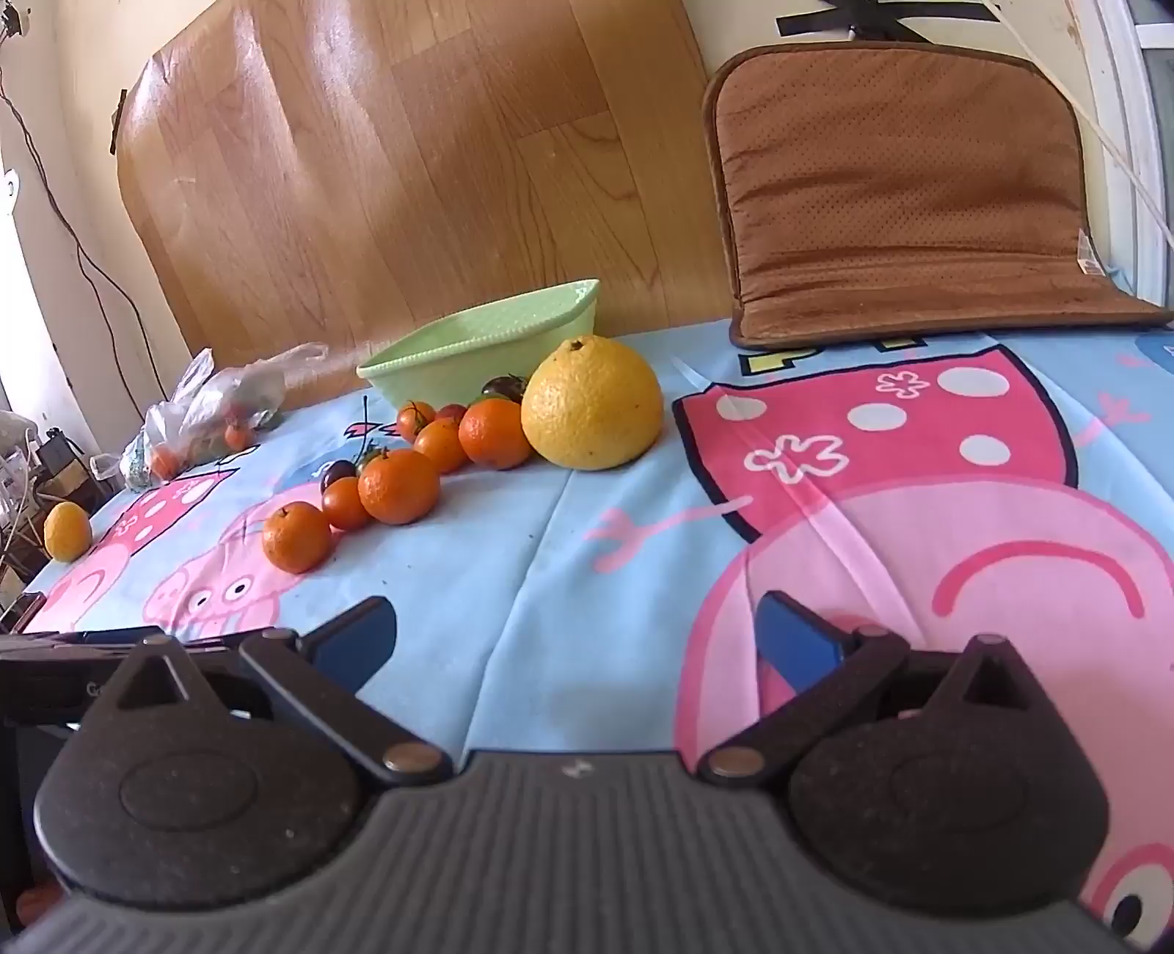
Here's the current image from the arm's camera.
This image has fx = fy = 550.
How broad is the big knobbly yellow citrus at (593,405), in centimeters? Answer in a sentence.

For the big knobbly yellow citrus at (593,405), the width is 6.2 cm.

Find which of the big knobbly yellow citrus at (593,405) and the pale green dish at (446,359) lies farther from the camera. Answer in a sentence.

Of the big knobbly yellow citrus at (593,405) and the pale green dish at (446,359), the more distant from the viewpoint is the pale green dish.

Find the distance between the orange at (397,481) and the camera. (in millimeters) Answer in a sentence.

Measured from the camera, the orange at (397,481) is 244 mm away.

